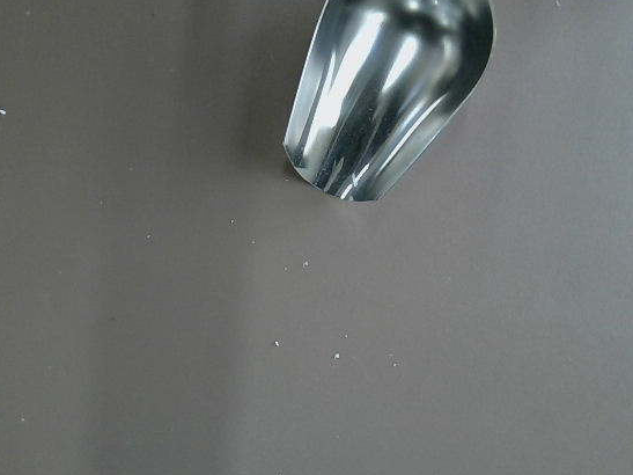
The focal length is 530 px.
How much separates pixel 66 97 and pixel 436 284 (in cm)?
26.3

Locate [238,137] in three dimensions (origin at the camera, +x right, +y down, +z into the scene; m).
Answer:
(-0.049, -0.064, 0.338)

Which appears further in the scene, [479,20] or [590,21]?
[590,21]

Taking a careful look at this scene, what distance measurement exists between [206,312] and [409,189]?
0.499 feet

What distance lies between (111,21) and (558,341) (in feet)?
1.149

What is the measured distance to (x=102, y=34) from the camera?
0.334m

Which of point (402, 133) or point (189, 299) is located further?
point (189, 299)

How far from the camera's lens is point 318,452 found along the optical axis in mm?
353

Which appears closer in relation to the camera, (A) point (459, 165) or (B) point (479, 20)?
(B) point (479, 20)

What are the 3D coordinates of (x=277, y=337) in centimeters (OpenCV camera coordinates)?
(-2.5, 6.5, 34.8)

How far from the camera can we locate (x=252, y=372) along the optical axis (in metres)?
0.349

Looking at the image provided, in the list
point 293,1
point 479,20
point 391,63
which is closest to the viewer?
point 479,20

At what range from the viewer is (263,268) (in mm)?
344

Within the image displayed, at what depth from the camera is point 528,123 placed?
33.8cm

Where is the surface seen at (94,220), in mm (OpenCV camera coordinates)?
(-141, -11, 342)

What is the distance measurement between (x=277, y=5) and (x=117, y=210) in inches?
6.46

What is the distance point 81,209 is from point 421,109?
0.723ft

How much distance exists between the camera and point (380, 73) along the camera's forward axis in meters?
0.313

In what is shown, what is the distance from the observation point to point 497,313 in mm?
347

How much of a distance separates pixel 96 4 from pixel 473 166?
25.8 centimetres

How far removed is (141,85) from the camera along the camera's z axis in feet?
1.102

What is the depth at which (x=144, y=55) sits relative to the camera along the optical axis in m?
0.335

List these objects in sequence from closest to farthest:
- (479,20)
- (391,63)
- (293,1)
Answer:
1. (479,20)
2. (391,63)
3. (293,1)
